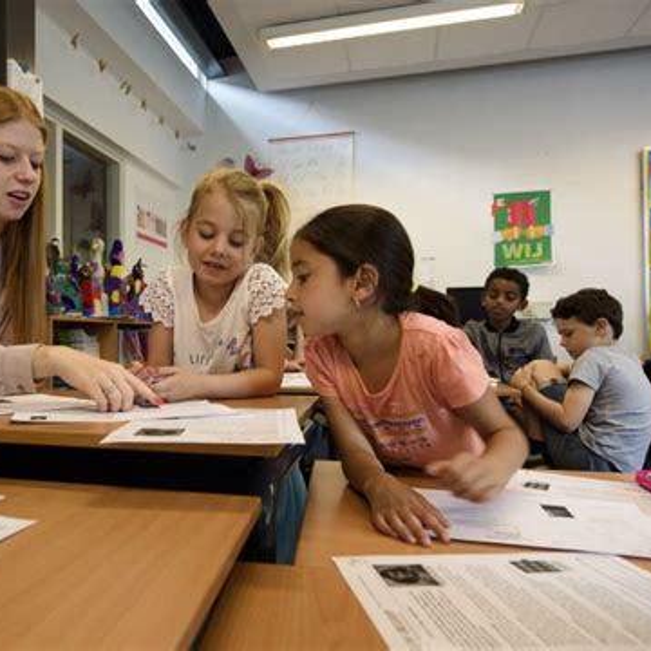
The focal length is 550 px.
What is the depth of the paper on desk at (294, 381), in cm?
160.9
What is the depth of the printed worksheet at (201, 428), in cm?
66.2
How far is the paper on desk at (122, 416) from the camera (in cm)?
79.6
